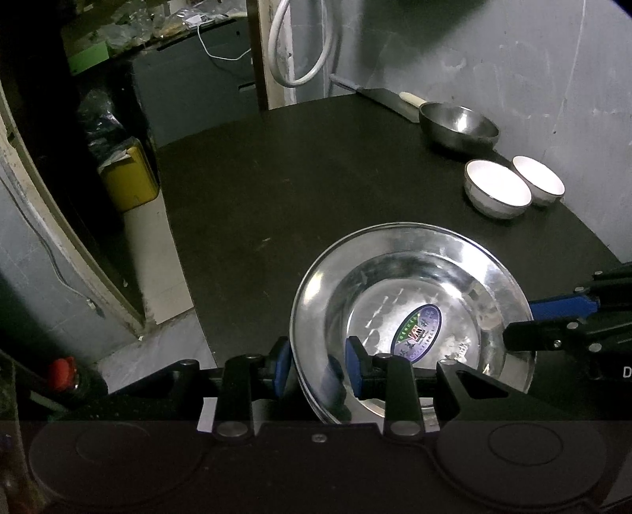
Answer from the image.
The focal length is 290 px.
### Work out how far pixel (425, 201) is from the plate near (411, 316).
around 17.3 cm

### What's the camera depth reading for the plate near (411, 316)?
around 18.6 cm

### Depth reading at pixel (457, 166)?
around 35.8 cm

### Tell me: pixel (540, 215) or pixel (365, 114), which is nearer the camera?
pixel (540, 215)

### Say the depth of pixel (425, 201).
around 30.9 cm

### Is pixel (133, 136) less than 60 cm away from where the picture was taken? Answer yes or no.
no

